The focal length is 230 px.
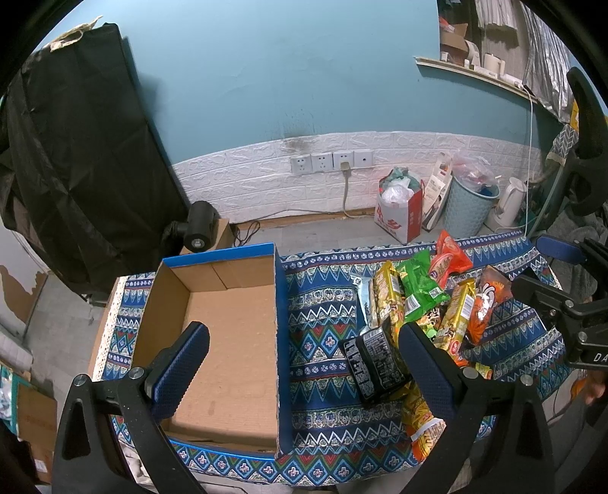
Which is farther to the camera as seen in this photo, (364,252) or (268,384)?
(364,252)

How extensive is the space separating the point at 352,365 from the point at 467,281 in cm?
20.8

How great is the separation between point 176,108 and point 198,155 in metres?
0.227

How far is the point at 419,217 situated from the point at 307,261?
635mm

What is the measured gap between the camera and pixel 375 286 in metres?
0.400

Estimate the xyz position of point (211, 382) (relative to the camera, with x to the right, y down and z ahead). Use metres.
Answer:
(-0.154, 0.214, 0.332)

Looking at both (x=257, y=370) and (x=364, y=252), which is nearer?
(x=257, y=370)

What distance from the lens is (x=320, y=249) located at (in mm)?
983

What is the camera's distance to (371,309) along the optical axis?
0.362m

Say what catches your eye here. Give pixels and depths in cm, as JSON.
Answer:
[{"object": "black packet", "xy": [374, 363], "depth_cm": 27.8}, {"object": "green packet", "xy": [420, 286], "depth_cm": 31.5}, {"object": "patterned cloth", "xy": [323, 304], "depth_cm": 38.5}, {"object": "red-and-white bag", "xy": [398, 213], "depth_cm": 79.6}, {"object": "light blue bin", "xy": [467, 205], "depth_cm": 76.5}]

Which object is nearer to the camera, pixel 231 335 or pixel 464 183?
pixel 231 335

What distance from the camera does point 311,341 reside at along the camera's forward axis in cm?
35.2

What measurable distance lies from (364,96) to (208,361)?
2.948ft

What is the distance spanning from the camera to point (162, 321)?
0.348 meters

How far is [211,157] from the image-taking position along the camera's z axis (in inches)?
32.87

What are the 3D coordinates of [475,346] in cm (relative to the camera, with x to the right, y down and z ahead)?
(31.1, 16.2, 30.9)

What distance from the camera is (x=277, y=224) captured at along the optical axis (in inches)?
43.35

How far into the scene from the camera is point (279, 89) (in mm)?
649
